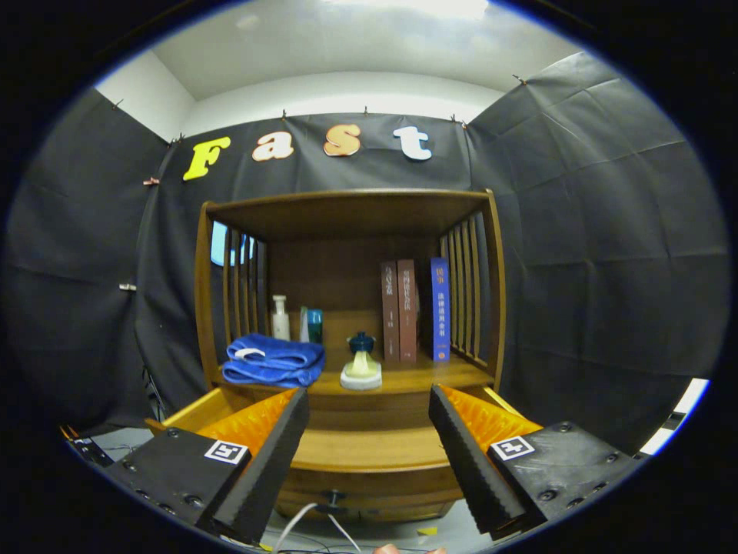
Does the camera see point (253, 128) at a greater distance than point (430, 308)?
Yes
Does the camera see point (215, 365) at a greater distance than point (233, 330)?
No
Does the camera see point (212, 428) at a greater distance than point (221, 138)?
No
